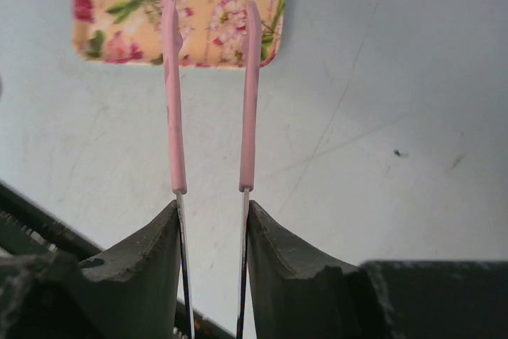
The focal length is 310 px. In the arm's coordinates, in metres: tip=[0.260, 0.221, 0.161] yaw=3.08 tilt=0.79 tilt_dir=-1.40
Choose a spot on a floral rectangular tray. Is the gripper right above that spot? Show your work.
Floral rectangular tray: at (117, 38)
Spot straight below the gripper: (251, 168)
Error right in the image ≈ -0.141 m
Error up in the image ≈ 0.137 m
Image right, in the arm's axes = (cos(yaw), sin(yaw)) = (cos(3.08), sin(3.08)) = (-0.998, 0.062)
Image up, in the arm's axes = (-sin(yaw), cos(yaw)) = (-0.062, -0.998)
Move = error right · image right + error up · image up = -0.141 · (-0.998, 0.062) + 0.137 · (-0.062, -0.998) = (0.132, -0.145) m
New position = tip + move = (0.260, 0.221) + (0.132, -0.145) = (0.392, 0.076) m
Distance to move = √(0.132² + (-0.145)²) = 0.196 m
Lined up (within 0.02 m)? 0.196 ≥ 0.02, so no
